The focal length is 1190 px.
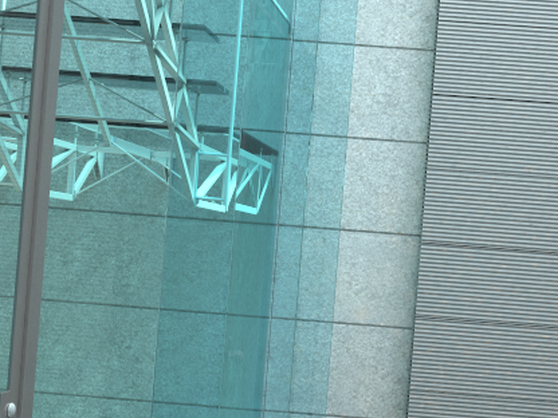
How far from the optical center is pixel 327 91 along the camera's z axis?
423 centimetres

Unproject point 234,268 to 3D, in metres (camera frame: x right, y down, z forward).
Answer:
(-0.12, 0.16, 3.30)

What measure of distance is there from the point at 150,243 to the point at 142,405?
1.43ft

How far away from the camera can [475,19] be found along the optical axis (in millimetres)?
4936

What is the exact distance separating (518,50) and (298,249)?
2.03m

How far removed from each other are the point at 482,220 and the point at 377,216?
489 mm

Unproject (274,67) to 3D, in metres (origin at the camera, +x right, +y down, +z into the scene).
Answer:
(-0.01, -0.39, 3.31)

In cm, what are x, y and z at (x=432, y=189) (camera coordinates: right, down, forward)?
(64, -8, 492)

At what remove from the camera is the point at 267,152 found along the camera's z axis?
3.30m

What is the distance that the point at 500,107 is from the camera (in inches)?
193

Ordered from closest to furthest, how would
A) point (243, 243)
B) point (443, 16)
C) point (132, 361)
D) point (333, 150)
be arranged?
1. point (132, 361)
2. point (243, 243)
3. point (333, 150)
4. point (443, 16)

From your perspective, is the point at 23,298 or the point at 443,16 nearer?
the point at 23,298

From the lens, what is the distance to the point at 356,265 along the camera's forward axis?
5.14 meters

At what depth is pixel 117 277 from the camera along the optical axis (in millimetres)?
2919

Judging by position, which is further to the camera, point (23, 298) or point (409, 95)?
point (409, 95)

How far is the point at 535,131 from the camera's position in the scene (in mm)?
4863

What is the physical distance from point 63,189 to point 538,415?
9.49 ft

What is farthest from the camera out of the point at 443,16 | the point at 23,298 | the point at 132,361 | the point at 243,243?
the point at 443,16

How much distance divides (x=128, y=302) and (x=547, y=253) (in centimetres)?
235

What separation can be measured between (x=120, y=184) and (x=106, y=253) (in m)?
0.18

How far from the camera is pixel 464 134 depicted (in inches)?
193

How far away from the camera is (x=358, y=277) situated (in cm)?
514

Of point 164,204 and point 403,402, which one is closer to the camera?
point 164,204
